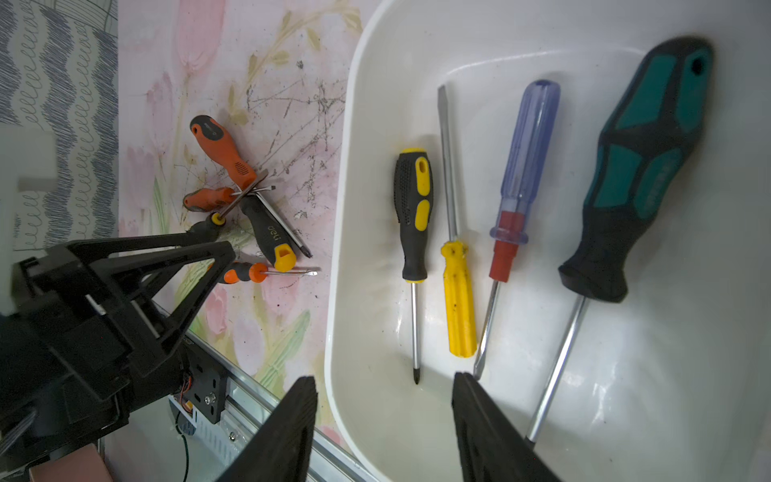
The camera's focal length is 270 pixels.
Quick one, camera's view: which side of the handle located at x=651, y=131 is closer to the gripper, left or right? Answer: left
Because of the handle, which side of the frame is the risky lane, right or left? Answer: right
